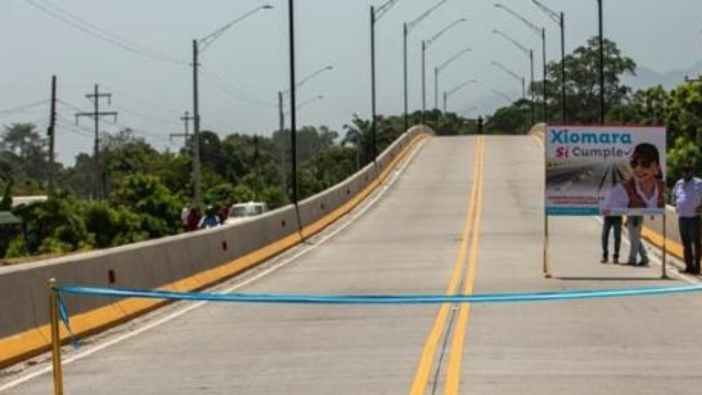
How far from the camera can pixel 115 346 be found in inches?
656

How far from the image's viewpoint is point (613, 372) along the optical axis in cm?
1341

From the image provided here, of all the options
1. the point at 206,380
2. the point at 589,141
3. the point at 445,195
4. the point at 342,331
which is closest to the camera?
the point at 206,380

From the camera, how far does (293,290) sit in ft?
78.2

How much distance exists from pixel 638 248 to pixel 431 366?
47.4ft

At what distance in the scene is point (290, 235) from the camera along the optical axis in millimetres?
36611

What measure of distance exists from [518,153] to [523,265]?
52122mm

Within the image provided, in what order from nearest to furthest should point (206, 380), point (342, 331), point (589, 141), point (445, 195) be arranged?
point (206, 380) → point (342, 331) → point (589, 141) → point (445, 195)

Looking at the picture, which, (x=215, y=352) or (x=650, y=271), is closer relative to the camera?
(x=215, y=352)

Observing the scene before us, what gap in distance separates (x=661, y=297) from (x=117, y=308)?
7889 mm

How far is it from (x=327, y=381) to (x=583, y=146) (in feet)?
46.9

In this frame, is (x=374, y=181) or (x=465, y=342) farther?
(x=374, y=181)

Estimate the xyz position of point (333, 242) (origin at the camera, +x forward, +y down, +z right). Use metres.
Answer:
(36.67, 1.13, -0.44)

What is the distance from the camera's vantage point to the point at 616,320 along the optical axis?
1796cm

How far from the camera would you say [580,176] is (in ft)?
87.6

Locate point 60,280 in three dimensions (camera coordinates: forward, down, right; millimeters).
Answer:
(17342, 983, -3413)

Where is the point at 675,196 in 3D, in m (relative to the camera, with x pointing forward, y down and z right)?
(25.02, -0.01, 5.56)

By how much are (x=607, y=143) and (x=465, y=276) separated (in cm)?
369

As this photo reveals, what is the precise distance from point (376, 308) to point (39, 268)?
17.2ft

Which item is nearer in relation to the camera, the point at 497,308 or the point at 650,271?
the point at 497,308

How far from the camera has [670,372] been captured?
527 inches

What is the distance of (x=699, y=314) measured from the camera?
61.6ft

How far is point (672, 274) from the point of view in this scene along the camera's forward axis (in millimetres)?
25637
